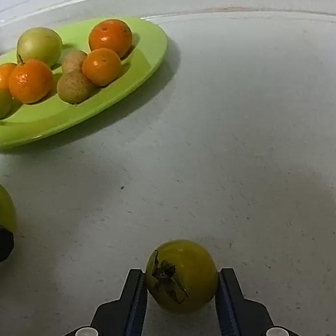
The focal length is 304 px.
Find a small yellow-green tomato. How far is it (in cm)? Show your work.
Pixel: (183, 276)
Edge pixels: (162, 243), (200, 309)
Size in pixels = √((200 - 162)² + (309 - 243)²) = 76 px
Real size ≈ 2.9 cm
Depth = focal length · real size / size in pixels = 304 · 2.9 / 76 = 11.6 cm
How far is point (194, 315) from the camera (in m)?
0.128
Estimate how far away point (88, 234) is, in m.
0.159
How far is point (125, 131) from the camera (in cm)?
20.7
